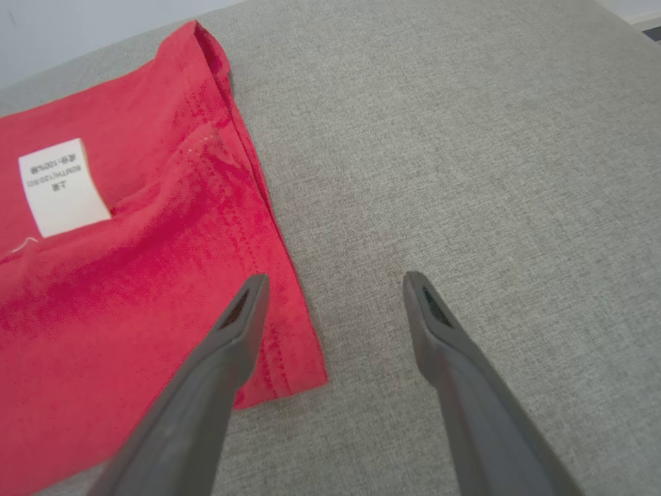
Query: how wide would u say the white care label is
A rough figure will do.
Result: 25 mm
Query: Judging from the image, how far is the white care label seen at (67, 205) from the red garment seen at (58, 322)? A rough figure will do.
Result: 50 mm
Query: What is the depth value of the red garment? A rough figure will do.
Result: 140 mm
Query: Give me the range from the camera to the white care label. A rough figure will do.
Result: 130 mm
